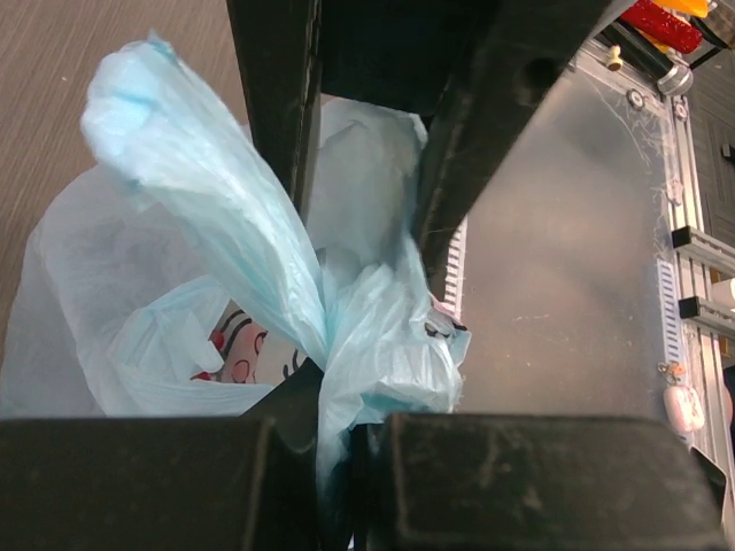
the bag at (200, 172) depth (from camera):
9.4 cm
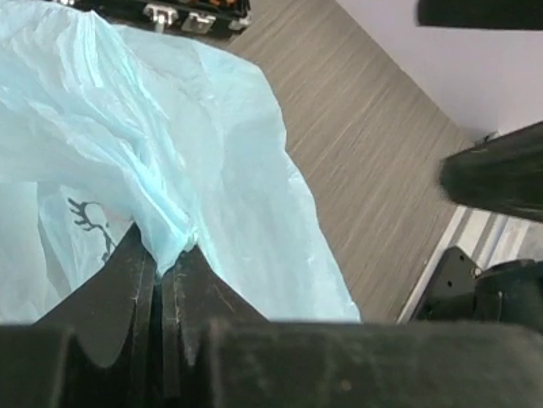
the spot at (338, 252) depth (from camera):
59.7 cm
